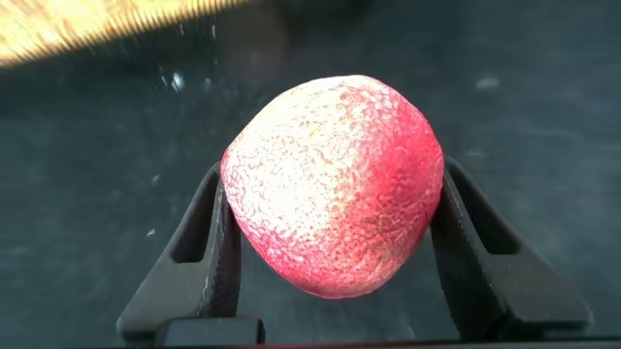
grip width for the red-and-white round fruit: 64 mm
